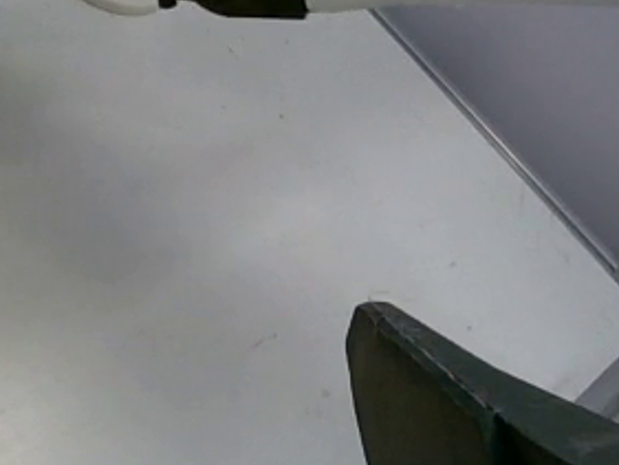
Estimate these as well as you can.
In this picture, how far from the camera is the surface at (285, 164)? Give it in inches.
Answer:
around 26.1 in
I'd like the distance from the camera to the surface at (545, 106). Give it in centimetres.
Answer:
around 85.0 cm
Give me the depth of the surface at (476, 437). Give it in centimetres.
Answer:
around 9.7 cm
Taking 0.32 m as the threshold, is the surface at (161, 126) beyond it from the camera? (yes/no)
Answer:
yes
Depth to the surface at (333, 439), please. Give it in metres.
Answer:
around 0.548 m
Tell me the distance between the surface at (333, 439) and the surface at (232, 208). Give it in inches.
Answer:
around 6.8 in
